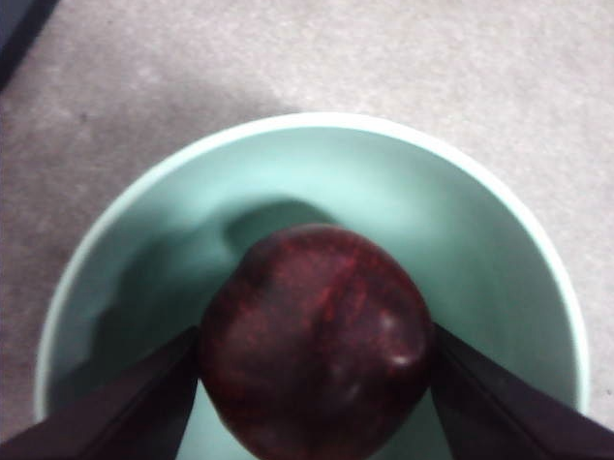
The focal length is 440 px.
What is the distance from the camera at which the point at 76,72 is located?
15.4 cm

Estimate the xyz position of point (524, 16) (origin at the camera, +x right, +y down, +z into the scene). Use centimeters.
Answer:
(8.5, -8.3, 17.2)

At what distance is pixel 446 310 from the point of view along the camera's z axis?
13.7cm

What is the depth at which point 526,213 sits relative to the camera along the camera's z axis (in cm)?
10.3

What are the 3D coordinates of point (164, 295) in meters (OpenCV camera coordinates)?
(-0.041, 0.019, 0.129)

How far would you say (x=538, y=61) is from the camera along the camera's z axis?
0.560 ft

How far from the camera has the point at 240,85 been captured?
15.9 centimetres

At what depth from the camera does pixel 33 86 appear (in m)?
0.152

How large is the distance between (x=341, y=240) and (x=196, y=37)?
3.99 inches

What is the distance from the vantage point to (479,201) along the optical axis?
10.8cm

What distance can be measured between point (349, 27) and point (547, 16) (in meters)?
0.080

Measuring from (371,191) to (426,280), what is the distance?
3.5 centimetres

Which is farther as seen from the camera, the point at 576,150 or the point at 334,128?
the point at 576,150

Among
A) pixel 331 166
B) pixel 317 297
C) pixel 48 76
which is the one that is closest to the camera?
pixel 317 297

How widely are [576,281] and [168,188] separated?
15.1cm

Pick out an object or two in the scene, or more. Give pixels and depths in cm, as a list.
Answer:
- teal bowl (501, 241): 11.1 cm
- plum (317, 341): 9.3 cm

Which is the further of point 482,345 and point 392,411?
point 482,345

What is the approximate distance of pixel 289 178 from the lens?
0.129 m
